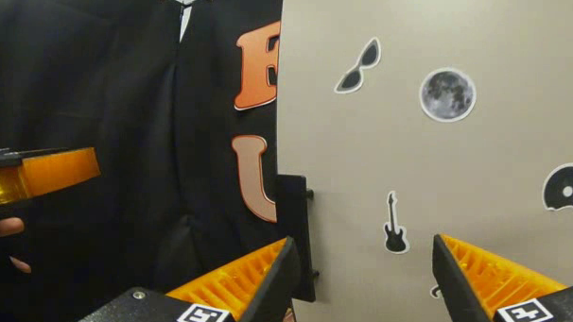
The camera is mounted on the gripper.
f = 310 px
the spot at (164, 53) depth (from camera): 87.6cm
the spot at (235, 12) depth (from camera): 81.6cm
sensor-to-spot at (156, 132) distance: 88.3cm
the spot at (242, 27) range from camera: 80.3cm
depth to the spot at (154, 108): 87.6cm
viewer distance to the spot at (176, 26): 90.7cm
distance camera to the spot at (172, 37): 89.9cm
